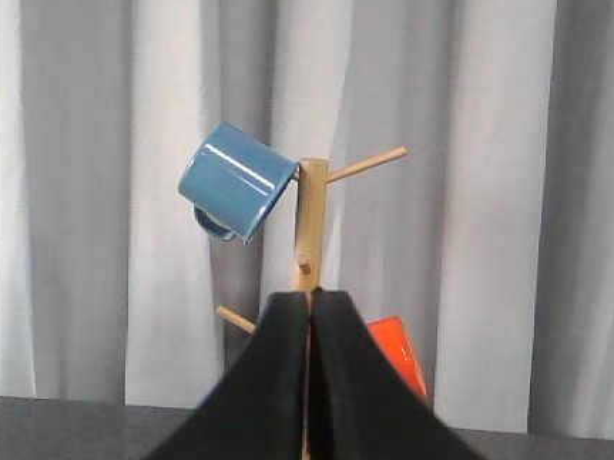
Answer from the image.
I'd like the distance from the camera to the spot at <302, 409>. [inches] 3.3 in.
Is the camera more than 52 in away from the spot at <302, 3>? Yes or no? No.
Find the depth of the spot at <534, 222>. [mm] 658 mm.
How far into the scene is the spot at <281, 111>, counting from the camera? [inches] 26.2 in.
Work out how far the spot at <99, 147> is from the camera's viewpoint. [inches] 27.5 in.
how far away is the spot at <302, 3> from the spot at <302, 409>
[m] 0.590 m.
